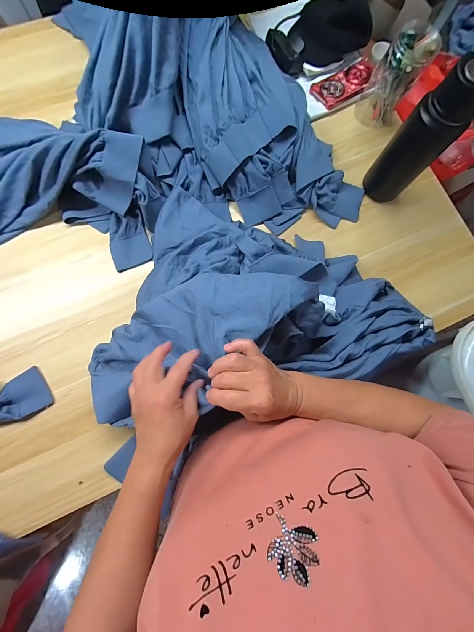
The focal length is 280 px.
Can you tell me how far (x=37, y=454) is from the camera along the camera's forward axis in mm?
482

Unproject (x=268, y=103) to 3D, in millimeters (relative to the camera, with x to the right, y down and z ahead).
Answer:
(61, -406, 528)

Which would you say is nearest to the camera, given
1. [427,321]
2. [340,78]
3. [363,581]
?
[363,581]

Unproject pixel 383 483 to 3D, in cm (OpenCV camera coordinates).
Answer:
(11.5, 13.2, 21.7)

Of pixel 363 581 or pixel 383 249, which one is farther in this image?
pixel 383 249

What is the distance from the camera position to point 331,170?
0.557 m

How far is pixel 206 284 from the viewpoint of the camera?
415mm

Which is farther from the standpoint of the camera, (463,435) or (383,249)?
(383,249)

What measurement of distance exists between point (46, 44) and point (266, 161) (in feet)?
1.847

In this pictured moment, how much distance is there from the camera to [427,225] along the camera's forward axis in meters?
0.577

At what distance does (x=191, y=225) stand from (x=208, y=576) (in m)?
0.474

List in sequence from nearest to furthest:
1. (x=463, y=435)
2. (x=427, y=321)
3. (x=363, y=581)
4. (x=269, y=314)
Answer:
(x=363, y=581) → (x=463, y=435) → (x=269, y=314) → (x=427, y=321)

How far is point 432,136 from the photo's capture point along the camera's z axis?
43.1 centimetres

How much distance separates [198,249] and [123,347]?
21.0cm

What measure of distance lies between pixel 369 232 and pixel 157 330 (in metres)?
0.474

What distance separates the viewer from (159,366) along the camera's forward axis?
338mm

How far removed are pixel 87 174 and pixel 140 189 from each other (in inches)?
3.84

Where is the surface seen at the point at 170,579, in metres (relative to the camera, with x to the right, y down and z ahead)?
(-0.050, 0.199, 0.208)

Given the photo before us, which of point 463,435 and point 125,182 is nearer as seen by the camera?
point 463,435

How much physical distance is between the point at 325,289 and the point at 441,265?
272mm

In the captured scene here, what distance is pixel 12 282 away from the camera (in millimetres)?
524

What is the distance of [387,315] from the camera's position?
0.469 meters

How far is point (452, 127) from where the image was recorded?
1.351 feet
